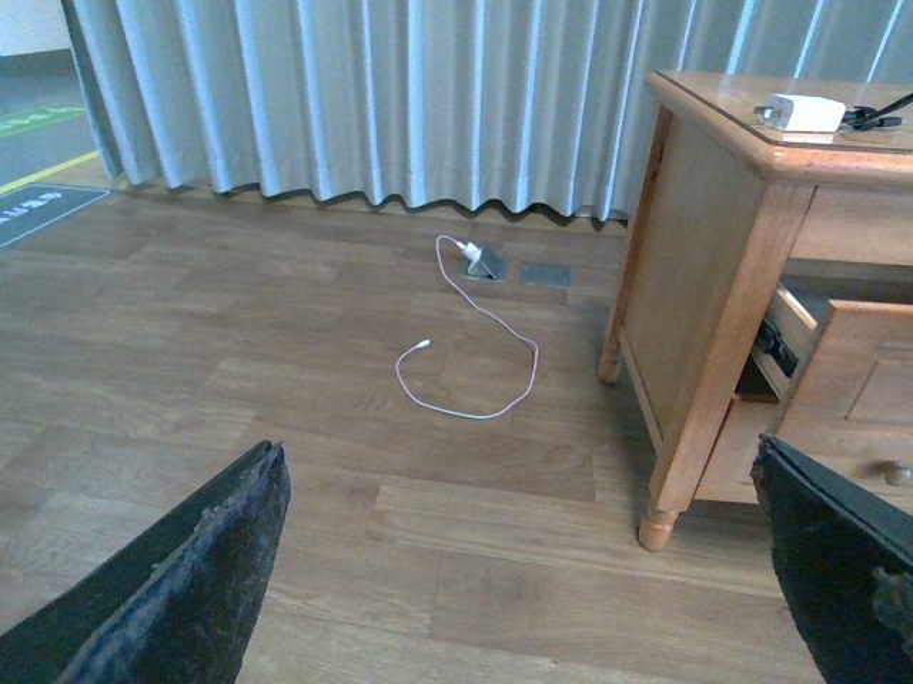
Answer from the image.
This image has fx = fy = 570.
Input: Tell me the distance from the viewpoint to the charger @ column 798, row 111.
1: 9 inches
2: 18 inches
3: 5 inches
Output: 2
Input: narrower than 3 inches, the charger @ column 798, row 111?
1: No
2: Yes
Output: 2
